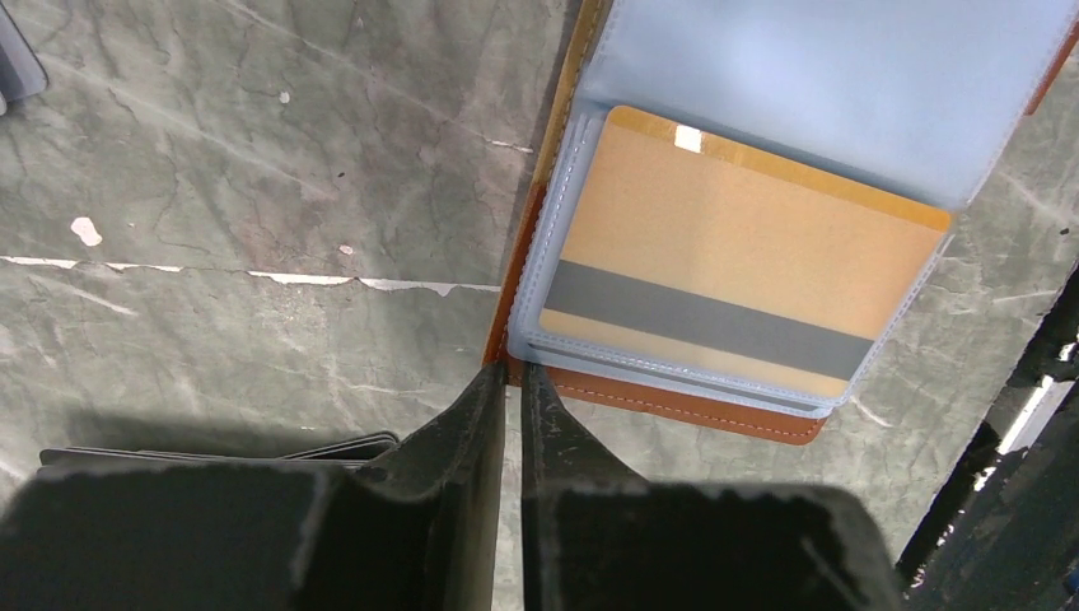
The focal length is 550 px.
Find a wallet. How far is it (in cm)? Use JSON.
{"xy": [766, 159], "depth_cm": 11.8}
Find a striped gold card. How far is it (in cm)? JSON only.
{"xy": [743, 260], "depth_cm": 12.9}
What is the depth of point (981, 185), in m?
0.125
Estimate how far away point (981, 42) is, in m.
0.111
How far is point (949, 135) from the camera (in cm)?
11.9
